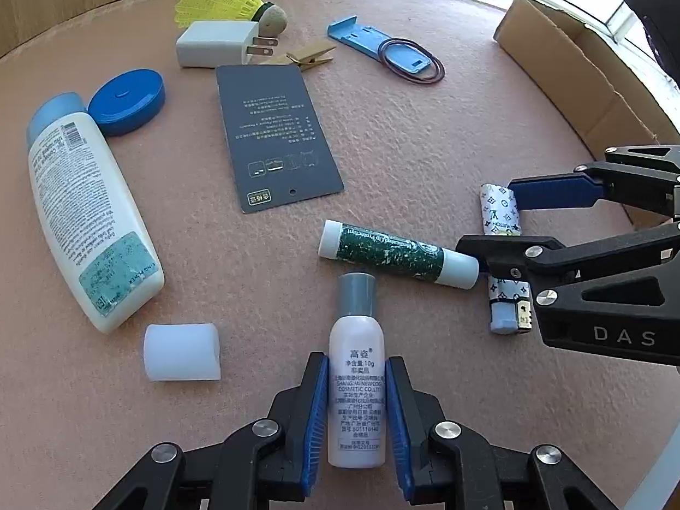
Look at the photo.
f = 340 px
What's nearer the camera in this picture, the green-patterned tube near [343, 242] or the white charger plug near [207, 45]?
Should be the green-patterned tube.

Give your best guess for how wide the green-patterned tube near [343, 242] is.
roughly 14 millimeters

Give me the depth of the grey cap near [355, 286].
Depth: 126 millimeters.

